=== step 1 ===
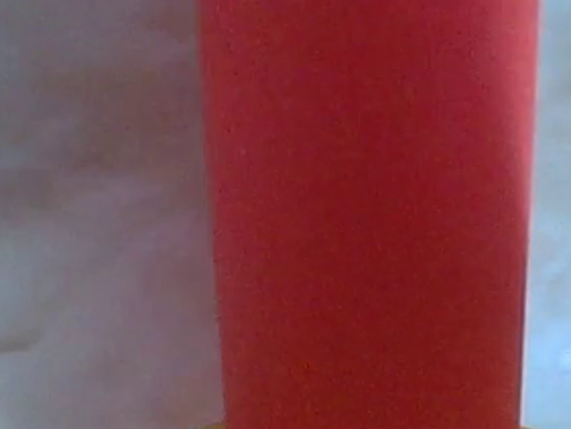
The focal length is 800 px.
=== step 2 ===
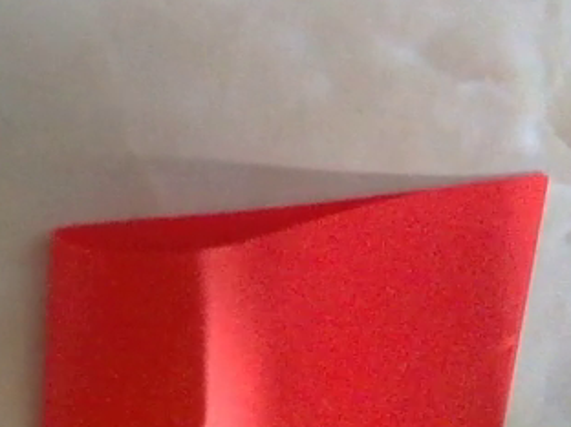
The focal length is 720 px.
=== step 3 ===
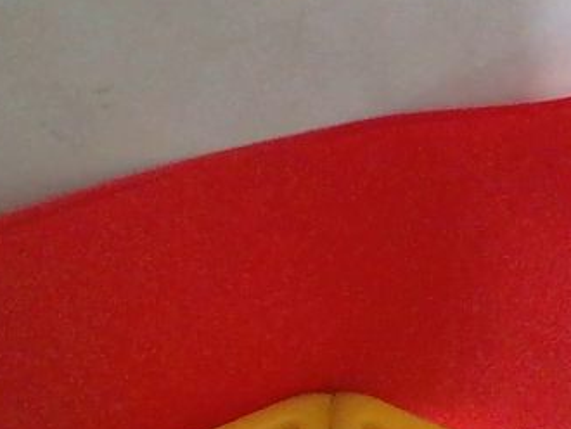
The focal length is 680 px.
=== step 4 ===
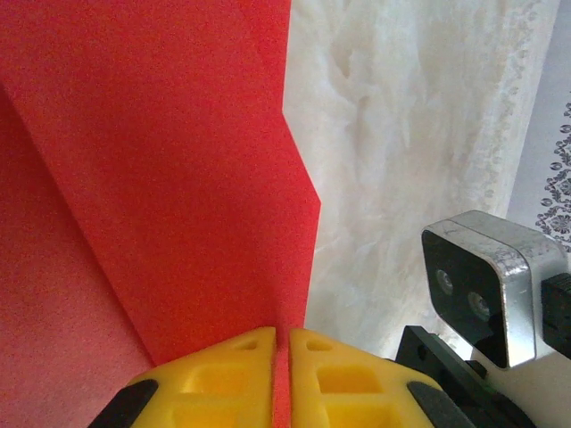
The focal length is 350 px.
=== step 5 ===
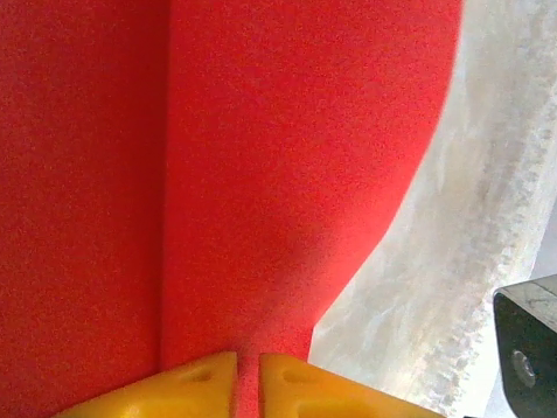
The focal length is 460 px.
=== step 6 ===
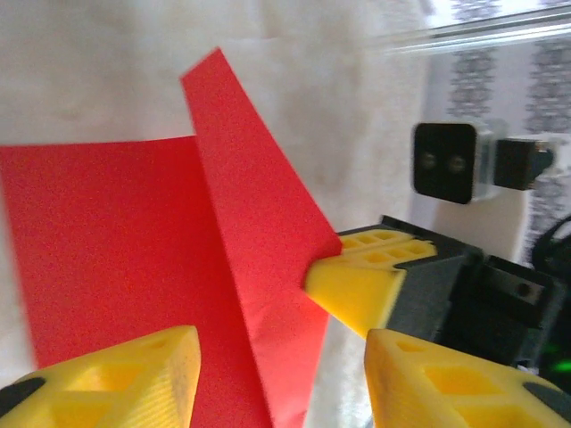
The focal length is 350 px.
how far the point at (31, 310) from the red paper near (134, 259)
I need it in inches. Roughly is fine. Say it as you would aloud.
two inches
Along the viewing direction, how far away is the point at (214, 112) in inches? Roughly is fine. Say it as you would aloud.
four inches
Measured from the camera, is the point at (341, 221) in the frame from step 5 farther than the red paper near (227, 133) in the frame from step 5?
yep
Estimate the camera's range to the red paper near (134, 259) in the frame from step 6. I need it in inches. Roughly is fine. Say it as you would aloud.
seven inches
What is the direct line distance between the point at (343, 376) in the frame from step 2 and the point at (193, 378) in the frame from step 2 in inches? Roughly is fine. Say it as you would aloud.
one inch
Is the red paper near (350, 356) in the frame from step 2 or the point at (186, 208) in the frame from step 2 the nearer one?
the point at (186, 208) in the frame from step 2
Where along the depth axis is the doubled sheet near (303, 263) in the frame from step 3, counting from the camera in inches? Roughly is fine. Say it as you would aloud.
three inches
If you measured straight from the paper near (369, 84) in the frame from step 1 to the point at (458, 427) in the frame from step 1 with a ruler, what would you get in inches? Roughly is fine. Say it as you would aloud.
one inch
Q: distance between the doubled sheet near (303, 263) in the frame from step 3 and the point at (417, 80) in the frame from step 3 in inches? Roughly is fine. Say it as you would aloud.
one inch
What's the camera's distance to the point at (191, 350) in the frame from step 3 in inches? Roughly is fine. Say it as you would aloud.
three inches
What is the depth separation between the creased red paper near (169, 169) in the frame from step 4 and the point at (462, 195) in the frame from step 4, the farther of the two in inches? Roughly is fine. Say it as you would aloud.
nine inches
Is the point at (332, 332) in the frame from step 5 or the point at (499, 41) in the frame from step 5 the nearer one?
the point at (332, 332) in the frame from step 5
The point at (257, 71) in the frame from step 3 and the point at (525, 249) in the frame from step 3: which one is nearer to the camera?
the point at (257, 71) in the frame from step 3
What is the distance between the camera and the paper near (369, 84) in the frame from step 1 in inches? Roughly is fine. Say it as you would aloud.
two inches
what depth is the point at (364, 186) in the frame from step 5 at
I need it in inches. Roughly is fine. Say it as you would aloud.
five inches
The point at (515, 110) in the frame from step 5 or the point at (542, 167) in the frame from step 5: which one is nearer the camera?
the point at (515, 110) in the frame from step 5
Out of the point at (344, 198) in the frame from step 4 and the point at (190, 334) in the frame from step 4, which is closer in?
the point at (190, 334) in the frame from step 4
